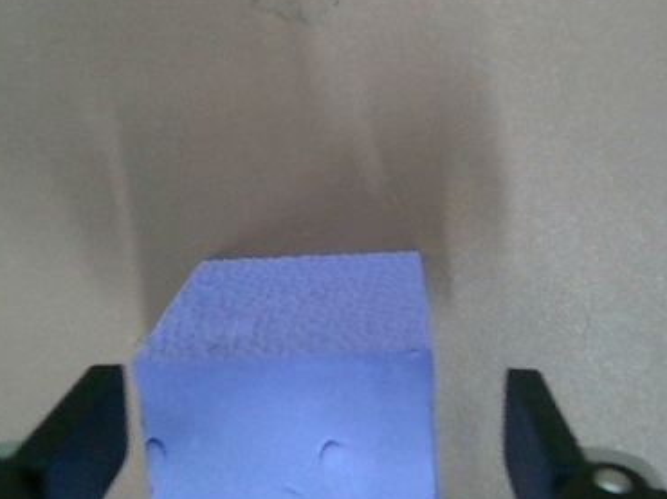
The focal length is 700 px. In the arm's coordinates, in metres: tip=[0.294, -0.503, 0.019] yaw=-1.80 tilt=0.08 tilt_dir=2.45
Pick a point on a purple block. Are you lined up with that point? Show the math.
Purple block: pixel (289, 427)
Where the gripper would land: (315, 419)
Error right in the image ~ 0.000 m
Error up in the image ~ 0.017 m
Image right, in the arm's axes = (cos(yaw), sin(yaw)) = (cos(-1.80), sin(-1.80)) = (-0.227, -0.974)
Image up, in the arm's axes = (-sin(yaw), cos(yaw)) = (0.974, -0.227)
Move = error right * image right + error up * image up = 0.000 * (-0.227, -0.974) + 0.017 * (0.974, -0.227) = (0.017, -0.004) m
Goal = tip + move = (0.294, -0.503) + (0.017, -0.004) = (0.311, -0.507) m
Distance to move = sqrt(0.017**2 + (-0.004)**2) = 0.017 m
Lined up (within 0.02 m)? 0.017 < 0.02, so yes
